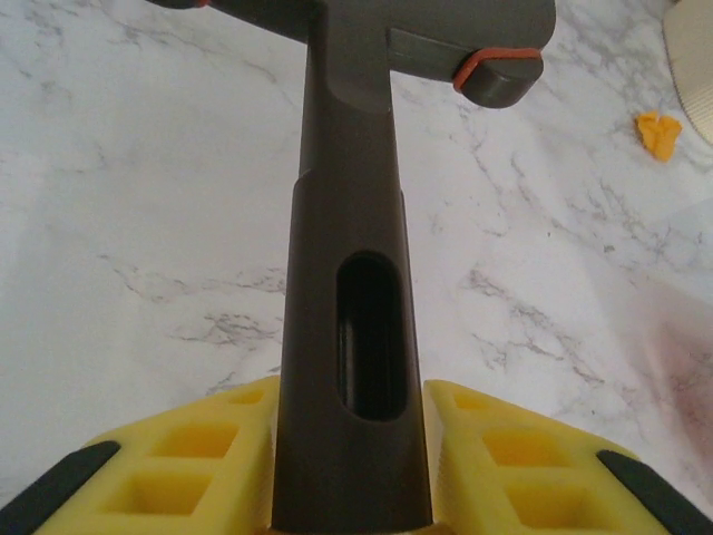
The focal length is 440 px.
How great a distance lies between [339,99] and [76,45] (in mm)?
172

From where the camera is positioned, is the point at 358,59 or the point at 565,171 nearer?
the point at 358,59

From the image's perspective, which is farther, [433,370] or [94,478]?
[433,370]

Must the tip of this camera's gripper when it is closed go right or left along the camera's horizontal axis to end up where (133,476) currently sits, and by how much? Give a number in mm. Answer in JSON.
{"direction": "left", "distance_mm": 32}

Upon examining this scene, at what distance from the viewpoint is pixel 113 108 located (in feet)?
0.632

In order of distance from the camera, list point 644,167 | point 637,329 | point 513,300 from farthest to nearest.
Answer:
point 644,167
point 637,329
point 513,300

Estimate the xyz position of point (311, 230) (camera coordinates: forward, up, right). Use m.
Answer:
(0.078, 0.006, -0.008)

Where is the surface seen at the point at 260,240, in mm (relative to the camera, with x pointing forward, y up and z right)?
(207, 12, -45)

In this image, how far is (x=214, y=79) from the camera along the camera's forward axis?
0.723 ft

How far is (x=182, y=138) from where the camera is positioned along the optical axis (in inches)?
8.02

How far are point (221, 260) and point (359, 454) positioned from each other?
0.486 feet

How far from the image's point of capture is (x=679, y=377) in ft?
1.087

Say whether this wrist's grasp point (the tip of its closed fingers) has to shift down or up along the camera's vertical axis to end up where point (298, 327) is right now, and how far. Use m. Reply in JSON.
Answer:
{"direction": "up", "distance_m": 0.020}

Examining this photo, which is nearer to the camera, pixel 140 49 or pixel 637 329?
pixel 140 49

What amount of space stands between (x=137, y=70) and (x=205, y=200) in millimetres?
70

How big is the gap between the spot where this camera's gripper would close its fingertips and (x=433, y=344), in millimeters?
147

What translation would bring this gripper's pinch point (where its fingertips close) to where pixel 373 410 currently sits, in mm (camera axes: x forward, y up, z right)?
(-18, 4, 2)

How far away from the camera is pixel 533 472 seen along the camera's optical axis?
0.199ft

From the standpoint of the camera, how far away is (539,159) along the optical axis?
1.076 feet

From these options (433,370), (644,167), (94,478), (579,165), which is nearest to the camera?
(94,478)

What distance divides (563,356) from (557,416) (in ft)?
0.128

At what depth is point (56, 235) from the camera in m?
0.169

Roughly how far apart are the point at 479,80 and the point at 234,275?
0.129 metres

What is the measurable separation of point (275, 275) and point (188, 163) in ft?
0.216

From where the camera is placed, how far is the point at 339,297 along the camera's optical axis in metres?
0.075

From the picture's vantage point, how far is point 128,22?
20.8 cm

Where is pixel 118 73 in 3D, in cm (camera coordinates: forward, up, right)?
(19.9, 8.9, -10.9)
